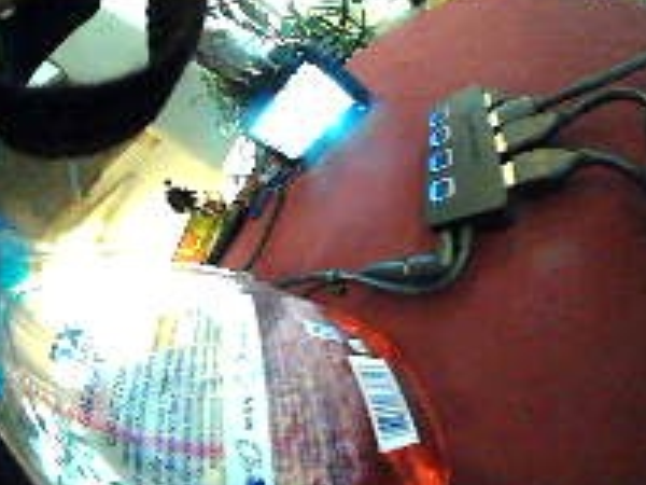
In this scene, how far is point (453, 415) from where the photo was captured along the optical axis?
0.069 m

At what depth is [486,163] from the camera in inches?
3.16

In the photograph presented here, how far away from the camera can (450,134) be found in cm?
10.1

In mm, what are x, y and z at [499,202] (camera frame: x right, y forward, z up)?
(62, 72, 14)

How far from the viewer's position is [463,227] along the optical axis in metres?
0.087

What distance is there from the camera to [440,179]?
9.7 centimetres

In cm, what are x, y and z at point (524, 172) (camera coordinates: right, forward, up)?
(7.2, 6.7, 2.5)

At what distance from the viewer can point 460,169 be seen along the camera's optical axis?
3.56 inches

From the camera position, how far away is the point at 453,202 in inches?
3.47

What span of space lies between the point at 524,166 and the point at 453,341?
0.235 feet

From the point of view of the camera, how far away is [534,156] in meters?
0.064

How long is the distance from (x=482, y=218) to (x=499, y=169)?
2.0cm

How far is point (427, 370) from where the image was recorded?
0.085 m

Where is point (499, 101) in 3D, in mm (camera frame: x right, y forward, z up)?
(80, 83, 66)
